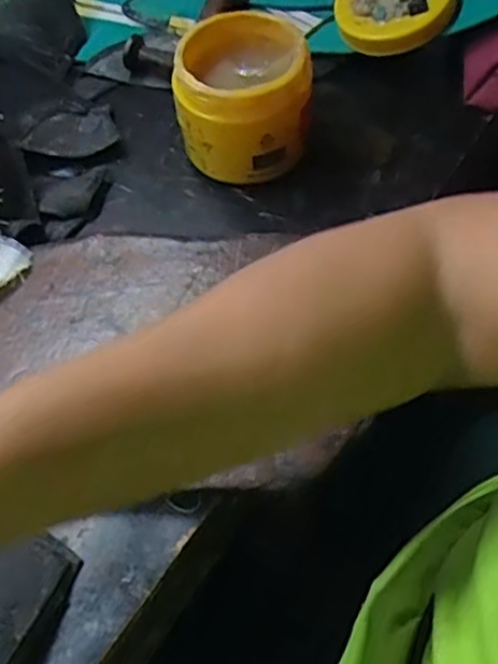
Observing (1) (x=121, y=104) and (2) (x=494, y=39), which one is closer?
(2) (x=494, y=39)

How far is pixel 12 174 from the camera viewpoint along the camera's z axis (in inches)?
19.11

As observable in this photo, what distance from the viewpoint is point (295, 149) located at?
49.6 centimetres

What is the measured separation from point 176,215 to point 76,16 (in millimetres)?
227

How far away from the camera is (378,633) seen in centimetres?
38.0

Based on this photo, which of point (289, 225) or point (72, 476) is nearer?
point (72, 476)

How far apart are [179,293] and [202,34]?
7.09 inches

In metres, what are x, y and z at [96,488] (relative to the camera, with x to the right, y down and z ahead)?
(-0.050, 0.051, 0.234)

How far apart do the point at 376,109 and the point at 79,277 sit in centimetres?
26.4

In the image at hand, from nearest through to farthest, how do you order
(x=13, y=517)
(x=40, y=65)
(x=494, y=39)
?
(x=13, y=517) < (x=494, y=39) < (x=40, y=65)

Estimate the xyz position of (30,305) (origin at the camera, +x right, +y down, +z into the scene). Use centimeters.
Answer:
(-13.9, -1.7, 45.2)

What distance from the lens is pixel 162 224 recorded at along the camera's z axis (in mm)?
504

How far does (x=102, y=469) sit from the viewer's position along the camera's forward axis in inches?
9.13

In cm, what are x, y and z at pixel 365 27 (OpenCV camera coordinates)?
(9.0, -23.6, 53.7)

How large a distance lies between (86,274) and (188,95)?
0.448ft

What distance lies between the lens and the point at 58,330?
17.39 inches

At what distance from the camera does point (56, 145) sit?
52.6cm

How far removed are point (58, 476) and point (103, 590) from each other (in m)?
0.18

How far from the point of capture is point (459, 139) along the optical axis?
525 mm

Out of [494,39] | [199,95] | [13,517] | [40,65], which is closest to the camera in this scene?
[13,517]

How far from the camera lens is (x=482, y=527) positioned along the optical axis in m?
0.35

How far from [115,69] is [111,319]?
25.7 cm

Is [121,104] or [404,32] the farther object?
[121,104]
